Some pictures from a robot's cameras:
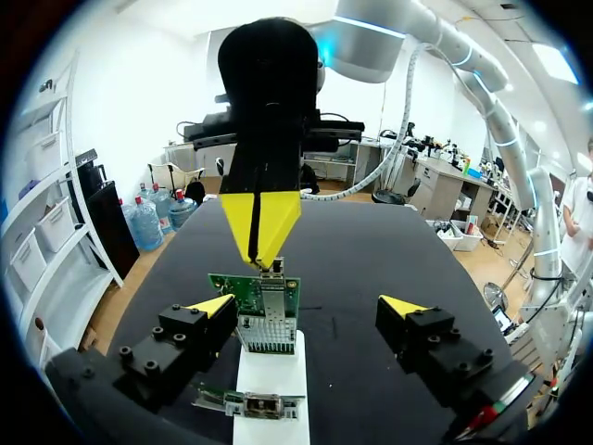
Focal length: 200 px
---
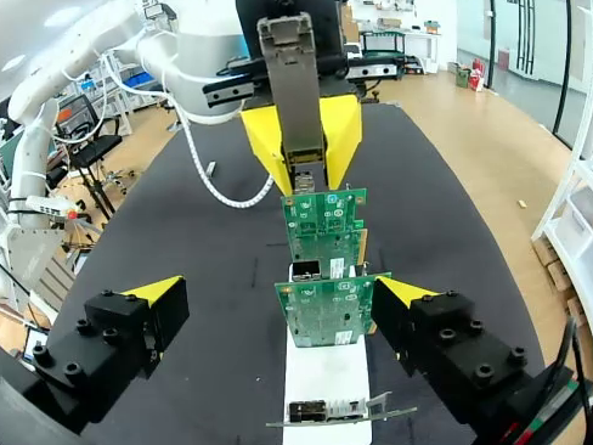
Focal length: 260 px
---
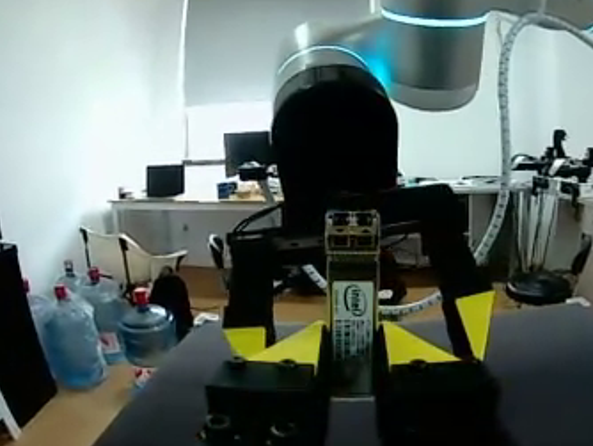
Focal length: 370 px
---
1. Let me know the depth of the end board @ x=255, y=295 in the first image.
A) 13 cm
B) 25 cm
A) 13 cm
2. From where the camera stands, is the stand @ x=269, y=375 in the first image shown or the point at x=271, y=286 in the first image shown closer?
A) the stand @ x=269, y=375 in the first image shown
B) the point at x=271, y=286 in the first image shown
B) the point at x=271, y=286 in the first image shown
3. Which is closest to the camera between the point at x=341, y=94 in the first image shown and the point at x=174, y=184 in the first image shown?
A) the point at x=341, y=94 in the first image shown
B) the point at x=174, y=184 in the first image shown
B) the point at x=174, y=184 in the first image shown
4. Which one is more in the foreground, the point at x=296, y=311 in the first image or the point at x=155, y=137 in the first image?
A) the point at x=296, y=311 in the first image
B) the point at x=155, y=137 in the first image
A) the point at x=296, y=311 in the first image
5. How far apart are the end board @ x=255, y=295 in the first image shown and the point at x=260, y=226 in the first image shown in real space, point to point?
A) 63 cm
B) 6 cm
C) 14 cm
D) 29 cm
B) 6 cm
